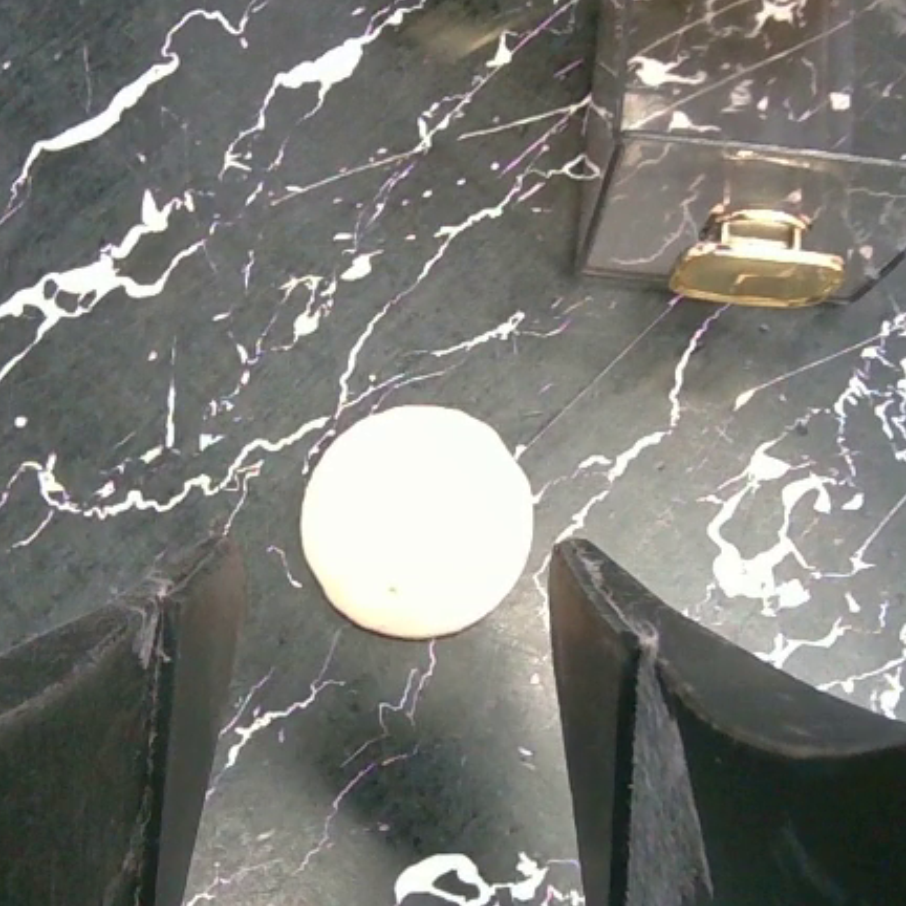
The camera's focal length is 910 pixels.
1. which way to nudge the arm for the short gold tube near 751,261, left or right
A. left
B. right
B. right
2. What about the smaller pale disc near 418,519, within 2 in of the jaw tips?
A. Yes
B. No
B. No
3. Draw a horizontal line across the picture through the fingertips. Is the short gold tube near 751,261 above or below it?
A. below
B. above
B. above
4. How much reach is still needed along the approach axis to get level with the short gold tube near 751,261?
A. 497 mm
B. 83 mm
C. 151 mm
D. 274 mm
B. 83 mm
